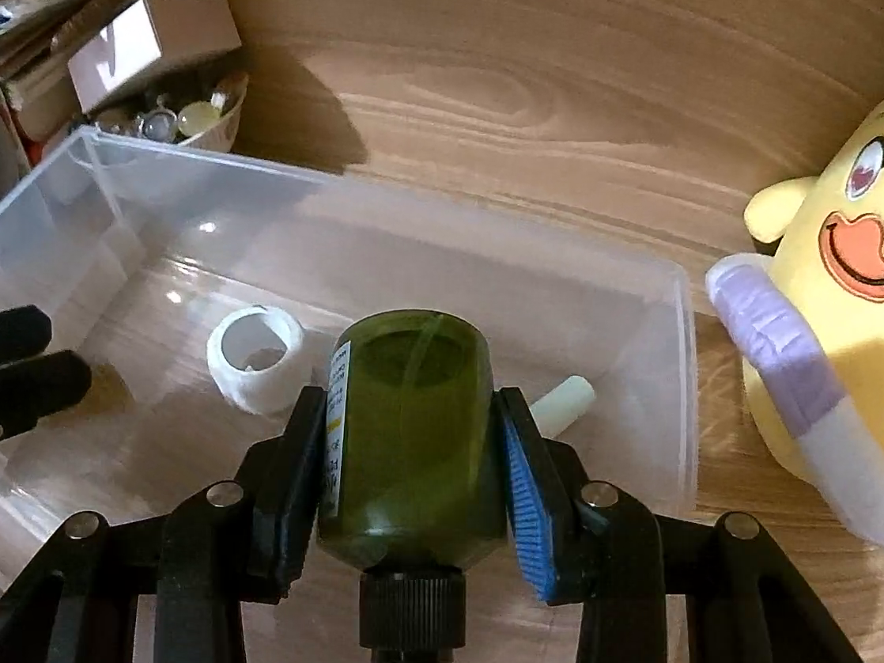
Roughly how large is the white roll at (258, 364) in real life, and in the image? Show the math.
Real size ≈ 4.2 cm
Endpoints: (246, 307), (270, 413)
Apparent size = √((270 − 246)² + (413 − 307)²) = 109 px
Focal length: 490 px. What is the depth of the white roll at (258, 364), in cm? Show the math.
Depth = focal length × real size ÷ apparent size = 490 × 4.2 ÷ 109 = 18.9 cm
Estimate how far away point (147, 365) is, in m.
0.19
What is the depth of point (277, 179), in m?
0.16
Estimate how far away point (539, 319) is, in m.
0.18
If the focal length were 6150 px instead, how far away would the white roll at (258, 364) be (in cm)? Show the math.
Depth = focal length × real size ÷ apparent size = 6150 × 4.2 ÷ 109 = 237.0 cm
